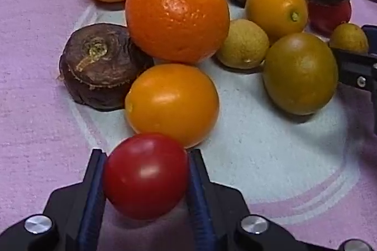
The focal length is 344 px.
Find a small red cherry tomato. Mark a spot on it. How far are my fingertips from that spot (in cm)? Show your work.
Where the fingertips would meet: pixel (143, 165), depth ≈ 13.1 cm
Small red cherry tomato: pixel (145, 176), depth ≈ 10.4 cm
Ahead = object depth - fingertip depth = 10.4 - 13.1 = -2.7 cm
Right of the fingertips ≈ 0.1 cm
Down from the fingertips ≈ -0.4 cm
Distance = √(ahead² + right² + down²) = √((-2.7)² + 0.1² + (-0.4)²) = 2.7 cm
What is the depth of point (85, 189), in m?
0.096
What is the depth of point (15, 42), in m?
0.172
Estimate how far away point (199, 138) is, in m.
0.132
